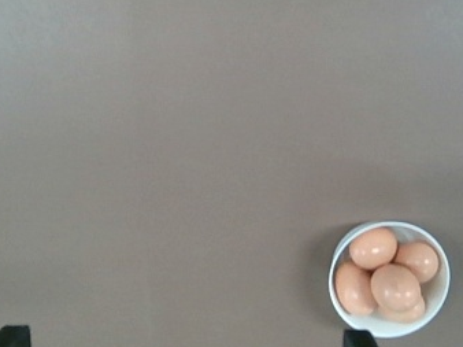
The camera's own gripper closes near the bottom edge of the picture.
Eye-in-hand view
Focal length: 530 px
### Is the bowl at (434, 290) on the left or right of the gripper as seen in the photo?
right

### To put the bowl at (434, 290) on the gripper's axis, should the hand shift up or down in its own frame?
down

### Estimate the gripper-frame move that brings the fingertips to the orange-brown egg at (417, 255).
right by 19.9 cm, then down by 8.5 cm, then forward by 33.9 cm

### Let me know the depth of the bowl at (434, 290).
roughly 51.6 cm

